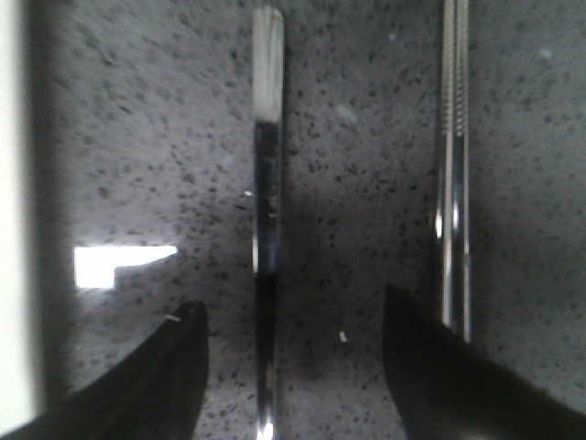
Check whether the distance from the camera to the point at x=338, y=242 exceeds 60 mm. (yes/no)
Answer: Yes
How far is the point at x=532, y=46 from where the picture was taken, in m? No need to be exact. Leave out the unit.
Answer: 0.13
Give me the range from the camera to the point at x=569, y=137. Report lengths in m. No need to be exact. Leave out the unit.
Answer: 0.14
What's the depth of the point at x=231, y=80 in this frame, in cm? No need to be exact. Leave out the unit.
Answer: 13
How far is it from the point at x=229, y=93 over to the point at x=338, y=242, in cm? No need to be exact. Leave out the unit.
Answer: 5
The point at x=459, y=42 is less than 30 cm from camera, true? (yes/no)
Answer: Yes
